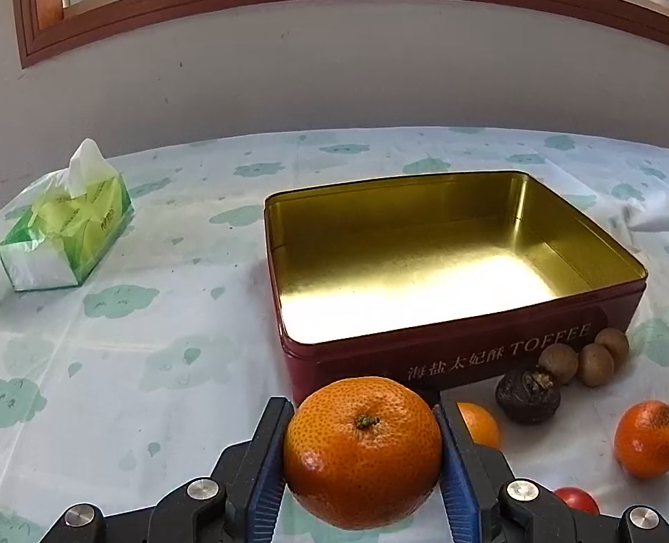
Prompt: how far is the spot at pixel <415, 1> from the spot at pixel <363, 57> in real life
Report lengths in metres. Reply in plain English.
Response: The direct distance between the spot at pixel <363, 57> and the spot at pixel <415, 1> works out to 0.141m.

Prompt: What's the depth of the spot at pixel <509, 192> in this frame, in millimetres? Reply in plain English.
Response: Looking through the camera, the spot at pixel <509, 192> is about 369mm away.

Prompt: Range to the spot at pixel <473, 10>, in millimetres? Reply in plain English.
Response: From the viewpoint of this photo, the spot at pixel <473, 10> is 615mm away.

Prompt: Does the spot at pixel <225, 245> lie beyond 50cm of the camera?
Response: no

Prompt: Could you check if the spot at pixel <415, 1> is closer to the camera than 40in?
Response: yes

